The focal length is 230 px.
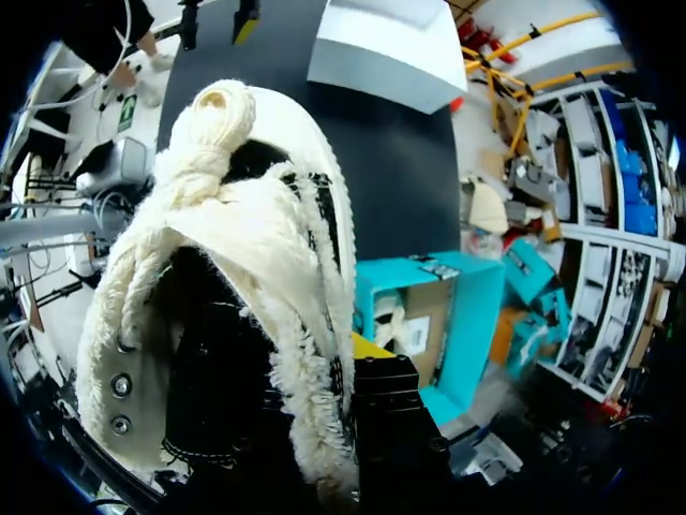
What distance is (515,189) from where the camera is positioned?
1154 millimetres

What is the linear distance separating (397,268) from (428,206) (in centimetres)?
18.3

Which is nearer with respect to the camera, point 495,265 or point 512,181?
point 495,265

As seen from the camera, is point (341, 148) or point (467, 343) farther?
point (467, 343)

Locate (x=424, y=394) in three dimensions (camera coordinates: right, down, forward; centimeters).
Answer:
(23.1, 39.0, 52.0)

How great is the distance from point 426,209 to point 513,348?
1263 mm

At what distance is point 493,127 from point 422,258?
5.835 feet

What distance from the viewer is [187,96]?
0.309 meters

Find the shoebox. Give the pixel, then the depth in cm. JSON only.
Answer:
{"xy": [438, 311], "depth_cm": 52.0}

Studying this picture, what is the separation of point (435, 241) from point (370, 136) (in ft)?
0.893

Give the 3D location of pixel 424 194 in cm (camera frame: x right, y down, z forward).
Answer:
(18.2, -13.2, 46.7)

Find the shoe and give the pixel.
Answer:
(247, 269)

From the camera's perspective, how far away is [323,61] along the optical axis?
0.977 ft

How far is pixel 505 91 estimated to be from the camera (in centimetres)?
124.9

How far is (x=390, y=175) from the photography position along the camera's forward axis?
17.45 inches

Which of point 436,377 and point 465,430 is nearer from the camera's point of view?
point 436,377

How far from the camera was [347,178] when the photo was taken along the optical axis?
1.390 feet

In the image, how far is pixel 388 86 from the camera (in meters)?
0.359

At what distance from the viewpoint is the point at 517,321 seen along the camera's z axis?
1078 mm
